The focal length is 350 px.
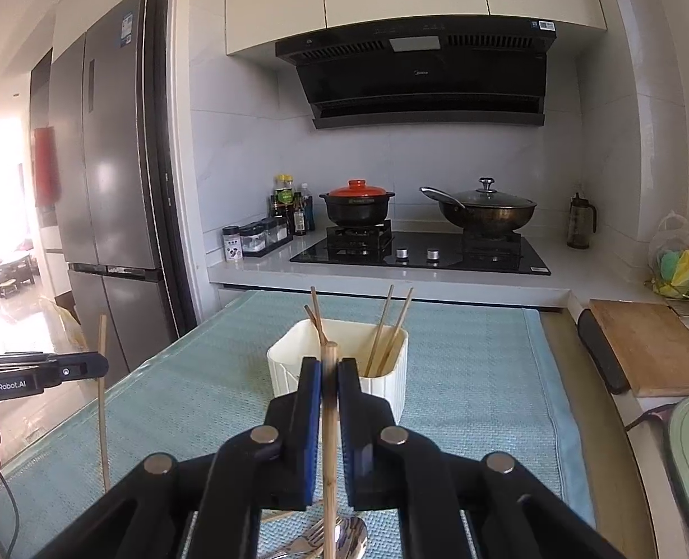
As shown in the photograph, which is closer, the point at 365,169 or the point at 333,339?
the point at 333,339

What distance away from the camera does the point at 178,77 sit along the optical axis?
77.8 centimetres

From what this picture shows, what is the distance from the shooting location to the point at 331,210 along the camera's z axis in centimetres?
109.7

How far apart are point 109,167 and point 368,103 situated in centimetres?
96.9

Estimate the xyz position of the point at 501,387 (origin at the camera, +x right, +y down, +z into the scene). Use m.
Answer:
(0.253, 0.173, 0.494)

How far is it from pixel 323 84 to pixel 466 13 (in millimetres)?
578

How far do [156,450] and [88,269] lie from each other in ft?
4.04

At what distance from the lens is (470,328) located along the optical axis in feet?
2.25

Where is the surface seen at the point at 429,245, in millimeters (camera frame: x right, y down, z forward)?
(276, -110, 1099)

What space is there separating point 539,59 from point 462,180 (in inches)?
22.03

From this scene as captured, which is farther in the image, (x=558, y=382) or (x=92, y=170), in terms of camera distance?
(x=92, y=170)

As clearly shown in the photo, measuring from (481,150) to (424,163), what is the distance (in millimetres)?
228

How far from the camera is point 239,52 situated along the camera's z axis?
0.96 meters

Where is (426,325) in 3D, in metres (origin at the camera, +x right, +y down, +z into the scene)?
(0.173, 0.098, 0.711)

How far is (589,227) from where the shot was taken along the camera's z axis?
0.96 m

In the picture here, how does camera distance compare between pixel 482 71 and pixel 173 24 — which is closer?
pixel 173 24

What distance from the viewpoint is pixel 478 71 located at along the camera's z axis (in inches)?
36.28

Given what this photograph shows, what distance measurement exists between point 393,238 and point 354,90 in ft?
1.81

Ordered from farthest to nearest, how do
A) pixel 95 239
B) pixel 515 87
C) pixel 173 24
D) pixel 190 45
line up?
1. pixel 95 239
2. pixel 515 87
3. pixel 190 45
4. pixel 173 24

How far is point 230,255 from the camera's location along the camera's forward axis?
3.404ft

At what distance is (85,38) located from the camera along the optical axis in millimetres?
843

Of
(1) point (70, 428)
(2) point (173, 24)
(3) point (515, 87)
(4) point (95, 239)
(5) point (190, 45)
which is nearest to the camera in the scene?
(1) point (70, 428)

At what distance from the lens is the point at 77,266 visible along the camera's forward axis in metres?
1.26
